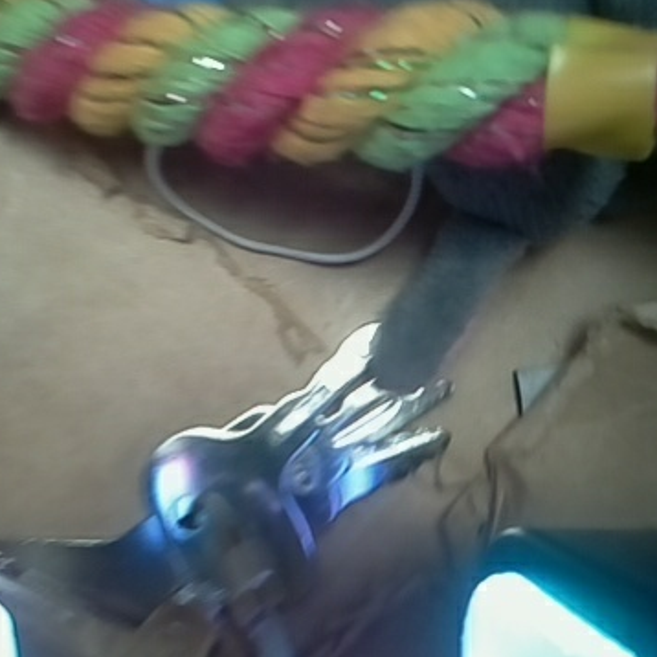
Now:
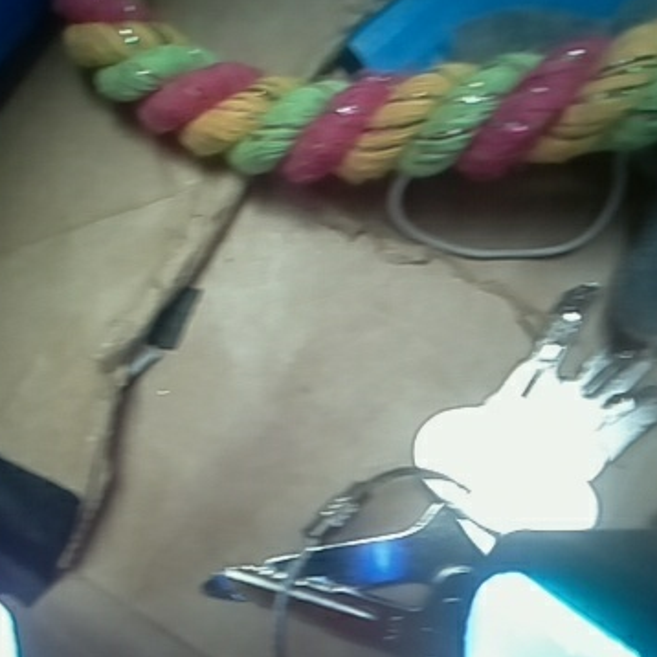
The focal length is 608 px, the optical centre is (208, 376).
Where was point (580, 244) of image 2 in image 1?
[360, 259]
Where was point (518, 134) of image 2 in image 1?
[245, 121]
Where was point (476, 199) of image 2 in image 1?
[259, 177]
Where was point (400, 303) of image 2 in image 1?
[148, 285]
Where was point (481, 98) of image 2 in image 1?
[214, 62]
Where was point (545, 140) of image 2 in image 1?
[285, 134]
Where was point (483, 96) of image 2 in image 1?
[217, 60]
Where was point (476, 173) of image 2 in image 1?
[214, 154]
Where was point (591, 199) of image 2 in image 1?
[391, 206]
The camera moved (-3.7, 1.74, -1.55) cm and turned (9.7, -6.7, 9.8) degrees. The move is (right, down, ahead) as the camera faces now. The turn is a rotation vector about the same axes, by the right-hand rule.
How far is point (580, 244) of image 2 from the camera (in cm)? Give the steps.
In image 1: (360, 259)
Lens distortion: too large to triangulate
Estimated depth ≈ 11.3 cm
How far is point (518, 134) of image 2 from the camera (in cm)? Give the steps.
In image 1: (245, 121)
Lens distortion: too large to triangulate
Estimated depth ≈ 8.7 cm
